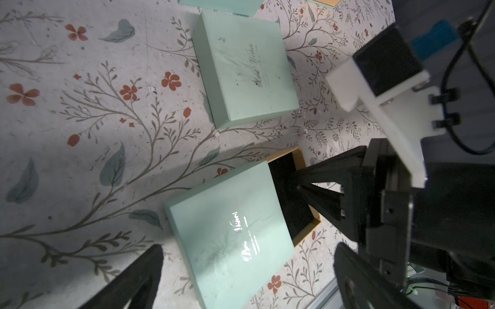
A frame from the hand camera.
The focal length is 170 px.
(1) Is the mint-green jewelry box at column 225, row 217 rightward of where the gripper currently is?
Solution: No
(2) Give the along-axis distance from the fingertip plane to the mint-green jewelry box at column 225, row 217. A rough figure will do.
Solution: Approx. 4 cm
